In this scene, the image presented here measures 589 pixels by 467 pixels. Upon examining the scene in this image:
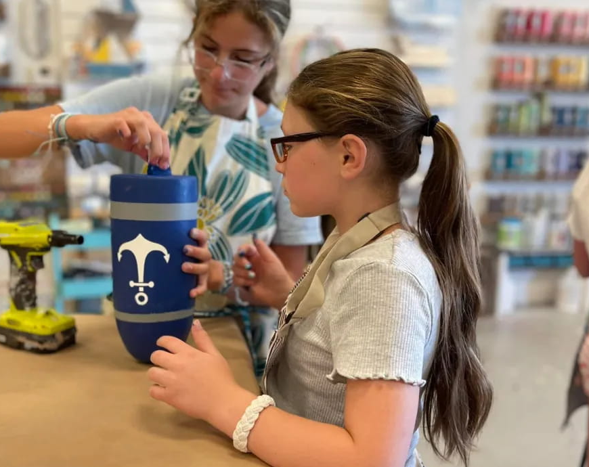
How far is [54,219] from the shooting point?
3.16m

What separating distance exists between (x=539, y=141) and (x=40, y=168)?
3.58 m

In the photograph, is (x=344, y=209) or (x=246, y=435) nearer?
(x=246, y=435)

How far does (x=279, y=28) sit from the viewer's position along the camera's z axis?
1167mm

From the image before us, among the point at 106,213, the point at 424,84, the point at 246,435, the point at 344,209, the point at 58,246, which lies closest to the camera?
the point at 246,435

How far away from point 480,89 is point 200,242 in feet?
12.0

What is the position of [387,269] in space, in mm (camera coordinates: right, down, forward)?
(116, 45, 673)

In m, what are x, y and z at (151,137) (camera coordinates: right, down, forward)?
(-0.24, -0.16, 0.92)

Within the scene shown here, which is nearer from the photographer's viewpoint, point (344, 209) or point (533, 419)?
point (344, 209)

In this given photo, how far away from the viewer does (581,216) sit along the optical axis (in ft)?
5.25

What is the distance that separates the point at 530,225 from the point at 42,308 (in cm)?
380

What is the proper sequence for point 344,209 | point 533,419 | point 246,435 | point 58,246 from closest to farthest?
point 246,435, point 344,209, point 58,246, point 533,419

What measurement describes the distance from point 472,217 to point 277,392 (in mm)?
410

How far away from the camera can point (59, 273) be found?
2.94 meters

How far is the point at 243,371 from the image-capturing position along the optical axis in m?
0.89

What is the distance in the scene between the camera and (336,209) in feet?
2.70

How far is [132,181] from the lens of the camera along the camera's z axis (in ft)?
2.74

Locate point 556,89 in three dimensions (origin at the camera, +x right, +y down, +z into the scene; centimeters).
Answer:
(194, -107, 401)

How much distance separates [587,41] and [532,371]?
2493 mm

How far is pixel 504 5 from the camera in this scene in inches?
158

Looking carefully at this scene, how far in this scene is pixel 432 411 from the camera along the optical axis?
871 mm

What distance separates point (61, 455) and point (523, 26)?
13.8 feet

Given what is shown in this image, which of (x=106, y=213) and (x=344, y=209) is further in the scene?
(x=106, y=213)
